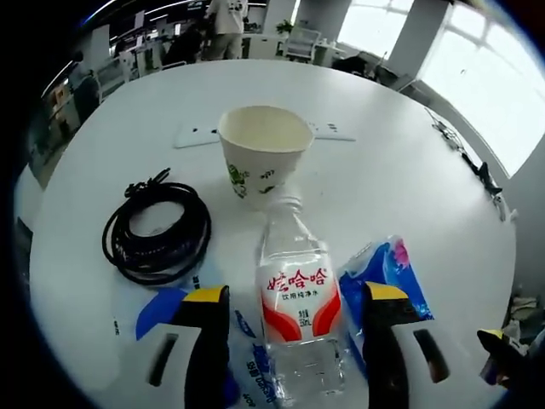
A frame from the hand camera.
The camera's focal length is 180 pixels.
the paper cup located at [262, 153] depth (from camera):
0.112 m
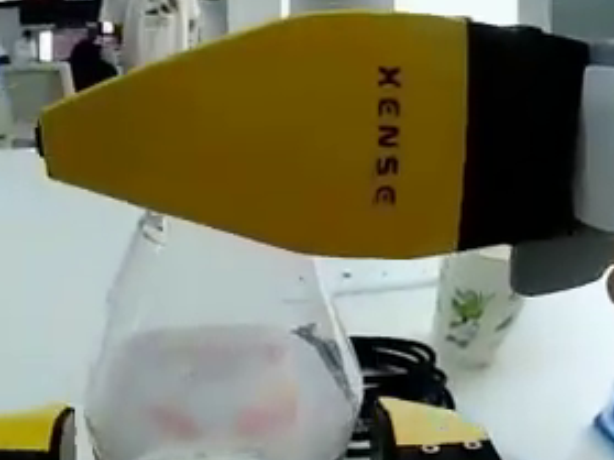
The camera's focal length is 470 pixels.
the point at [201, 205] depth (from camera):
0.073 m
